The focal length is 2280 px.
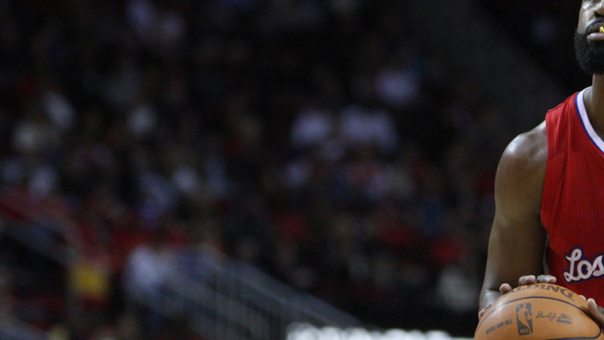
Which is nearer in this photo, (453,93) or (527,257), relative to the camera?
(527,257)

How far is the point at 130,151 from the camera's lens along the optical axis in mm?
28831

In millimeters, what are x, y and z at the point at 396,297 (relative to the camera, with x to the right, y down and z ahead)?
(1099, 1487, 26571)

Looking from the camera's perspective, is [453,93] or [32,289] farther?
[453,93]

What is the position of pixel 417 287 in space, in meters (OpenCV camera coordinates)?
(1.37, 1.39, 27.08)

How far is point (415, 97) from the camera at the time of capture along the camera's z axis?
36.7 metres

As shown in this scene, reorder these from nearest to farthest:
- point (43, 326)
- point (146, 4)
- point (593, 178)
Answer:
point (593, 178), point (43, 326), point (146, 4)

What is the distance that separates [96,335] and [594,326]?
17.4 m

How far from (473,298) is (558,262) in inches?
733

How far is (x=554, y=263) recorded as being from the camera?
325 inches

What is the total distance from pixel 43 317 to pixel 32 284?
0.91 meters

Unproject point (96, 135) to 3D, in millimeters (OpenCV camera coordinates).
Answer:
(-2620, -433, 29111)

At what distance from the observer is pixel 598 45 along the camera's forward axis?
302 inches

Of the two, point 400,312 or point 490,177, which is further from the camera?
point 490,177

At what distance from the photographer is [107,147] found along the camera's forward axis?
94.7 feet

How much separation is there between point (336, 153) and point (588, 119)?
80.5 ft

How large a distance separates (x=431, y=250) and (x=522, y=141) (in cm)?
2087

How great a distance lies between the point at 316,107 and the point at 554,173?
26.3 m

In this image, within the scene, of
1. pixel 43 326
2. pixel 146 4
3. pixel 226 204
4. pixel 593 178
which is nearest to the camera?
pixel 593 178

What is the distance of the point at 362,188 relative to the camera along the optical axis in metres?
30.8

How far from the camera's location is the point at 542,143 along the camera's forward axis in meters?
8.18

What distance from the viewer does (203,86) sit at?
33.4 metres

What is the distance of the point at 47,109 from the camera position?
29.0 m
